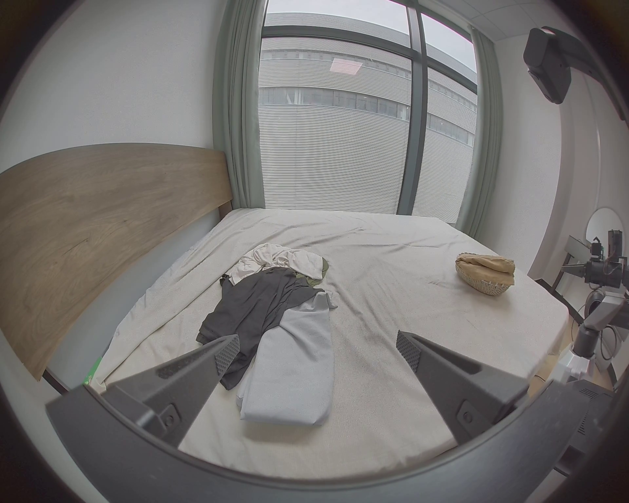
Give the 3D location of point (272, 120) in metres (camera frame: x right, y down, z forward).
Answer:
(-0.352, -1.079, 1.151)

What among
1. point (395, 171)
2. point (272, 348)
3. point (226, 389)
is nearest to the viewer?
point (226, 389)

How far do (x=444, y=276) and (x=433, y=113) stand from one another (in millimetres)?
1602

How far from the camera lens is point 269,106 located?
1094mm

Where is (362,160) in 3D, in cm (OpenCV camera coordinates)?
(42.7, -81.8, 137.2)

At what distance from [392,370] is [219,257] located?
69.9cm

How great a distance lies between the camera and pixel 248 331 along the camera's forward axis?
326mm

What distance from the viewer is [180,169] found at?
2.066 ft

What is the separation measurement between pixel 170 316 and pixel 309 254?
498mm

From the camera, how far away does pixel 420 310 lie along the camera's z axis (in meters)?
0.446

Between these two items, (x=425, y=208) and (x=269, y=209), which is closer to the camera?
(x=269, y=209)

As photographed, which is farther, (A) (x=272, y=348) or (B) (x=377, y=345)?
(B) (x=377, y=345)

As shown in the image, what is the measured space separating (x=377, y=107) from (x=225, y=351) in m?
1.812

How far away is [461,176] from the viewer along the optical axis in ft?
4.454

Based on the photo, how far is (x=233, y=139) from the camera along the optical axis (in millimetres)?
1039

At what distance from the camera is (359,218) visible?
1.239m

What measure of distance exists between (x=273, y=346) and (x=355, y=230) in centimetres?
81.5

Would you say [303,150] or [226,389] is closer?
[226,389]

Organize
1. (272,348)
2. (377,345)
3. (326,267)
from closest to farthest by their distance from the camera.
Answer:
(272,348)
(377,345)
(326,267)

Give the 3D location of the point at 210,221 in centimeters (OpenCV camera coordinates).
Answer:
(-72.4, -21.3, 104.9)

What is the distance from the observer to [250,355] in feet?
0.923

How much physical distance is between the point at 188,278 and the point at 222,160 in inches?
38.89

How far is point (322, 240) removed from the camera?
0.829 m
